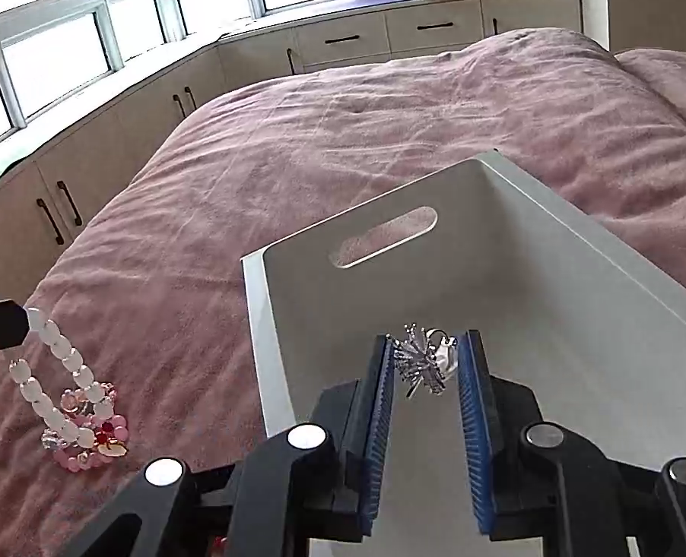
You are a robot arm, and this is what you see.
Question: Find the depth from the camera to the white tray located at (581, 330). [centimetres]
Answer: 24 cm

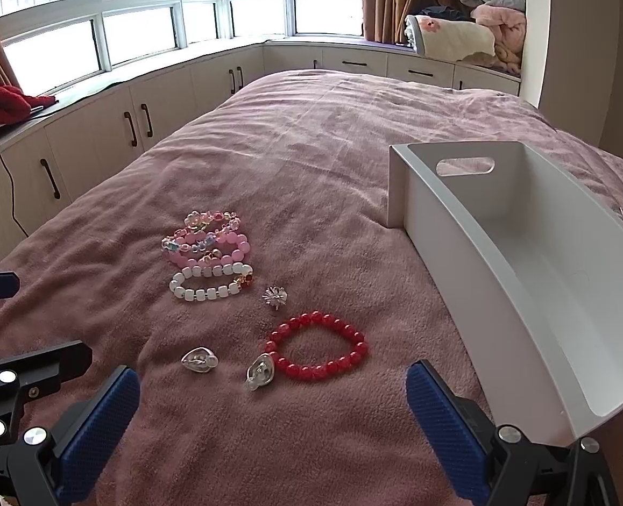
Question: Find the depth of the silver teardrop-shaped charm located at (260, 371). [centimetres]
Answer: 22 cm

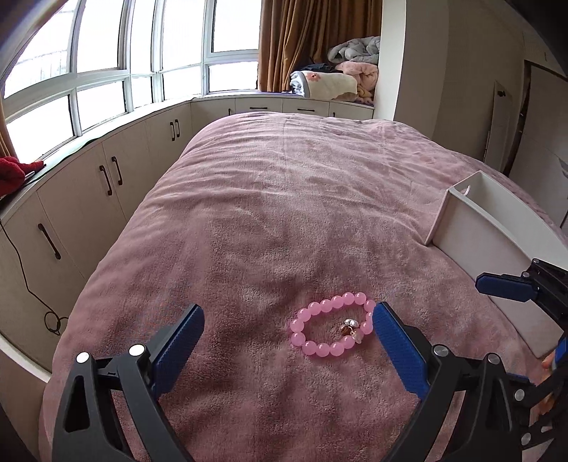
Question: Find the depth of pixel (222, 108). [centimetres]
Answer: 136 cm

